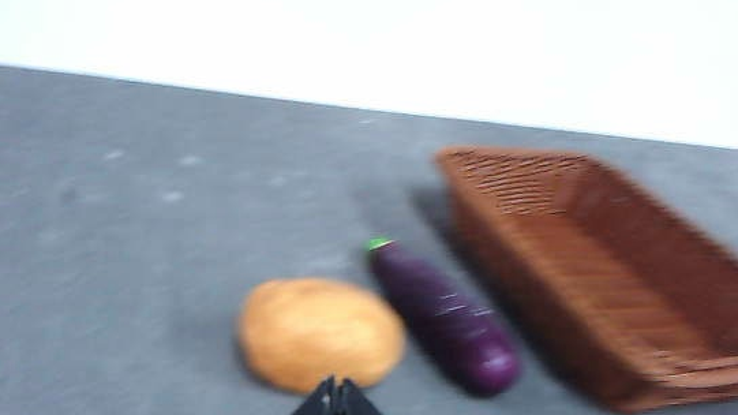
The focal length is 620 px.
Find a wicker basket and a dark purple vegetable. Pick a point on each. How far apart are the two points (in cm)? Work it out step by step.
Wicker basket: pixel (648, 313), depth ≈ 48.5 cm
Dark purple vegetable: pixel (460, 333), depth ≈ 36.5 cm
Offset in the image plane ≈ 17.0 cm
Depth offset = 48.5 − 36.5 = 12.0 cm
Distance = √(offset in the image plane² + depth offset²) = √(17.0² + 12.0²) = 20.8 cm
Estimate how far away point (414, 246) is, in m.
0.508
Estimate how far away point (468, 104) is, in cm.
80.1
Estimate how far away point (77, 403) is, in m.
0.306
